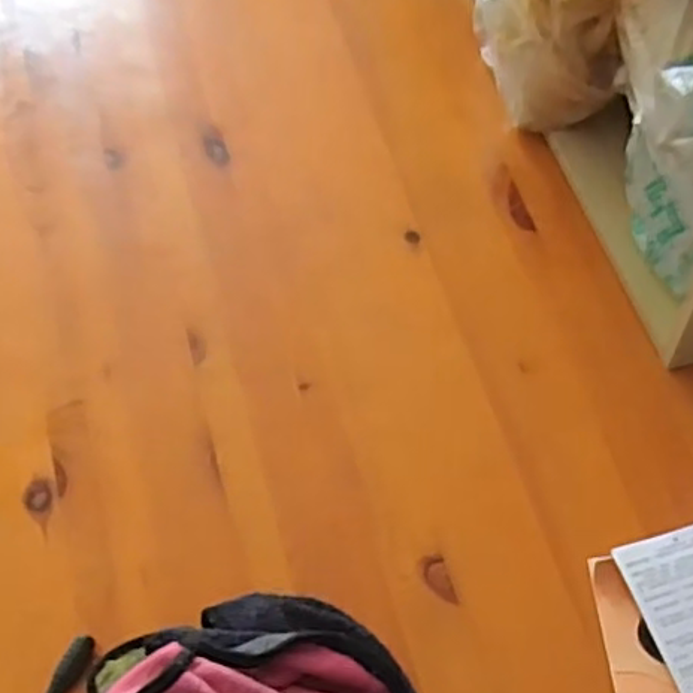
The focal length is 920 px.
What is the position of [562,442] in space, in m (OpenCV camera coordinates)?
(0.156, 0.069, 0.649)

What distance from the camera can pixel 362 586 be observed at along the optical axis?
59.3 centimetres

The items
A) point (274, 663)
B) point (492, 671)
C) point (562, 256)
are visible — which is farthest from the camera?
point (562, 256)

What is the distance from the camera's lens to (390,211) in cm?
78.1

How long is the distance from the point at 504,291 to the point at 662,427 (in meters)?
0.165

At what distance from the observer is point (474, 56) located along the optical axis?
34.91 inches

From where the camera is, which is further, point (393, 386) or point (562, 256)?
point (562, 256)

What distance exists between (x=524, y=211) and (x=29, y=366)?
1.334ft

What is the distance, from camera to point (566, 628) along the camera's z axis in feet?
1.858

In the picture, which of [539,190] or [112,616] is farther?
[539,190]

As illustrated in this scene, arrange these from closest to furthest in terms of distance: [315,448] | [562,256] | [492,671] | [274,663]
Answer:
[274,663], [492,671], [315,448], [562,256]

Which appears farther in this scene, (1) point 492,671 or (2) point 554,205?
(2) point 554,205

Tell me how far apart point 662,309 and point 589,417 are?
4.36 inches

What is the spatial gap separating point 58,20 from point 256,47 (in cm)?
18.2

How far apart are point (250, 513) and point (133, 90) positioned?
0.425m

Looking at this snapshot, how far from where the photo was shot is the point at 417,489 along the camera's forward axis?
63.5 cm

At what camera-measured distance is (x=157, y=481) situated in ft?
2.125

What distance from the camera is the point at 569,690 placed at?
21.42 inches

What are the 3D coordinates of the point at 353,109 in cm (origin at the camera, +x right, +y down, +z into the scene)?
(1.0, -20.1, 84.8)

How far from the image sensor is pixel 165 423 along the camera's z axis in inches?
26.69

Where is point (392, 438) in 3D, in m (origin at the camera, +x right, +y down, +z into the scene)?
(0.034, 0.067, 0.659)

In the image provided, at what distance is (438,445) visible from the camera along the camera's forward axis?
0.653 m

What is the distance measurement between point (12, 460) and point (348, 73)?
1.467ft
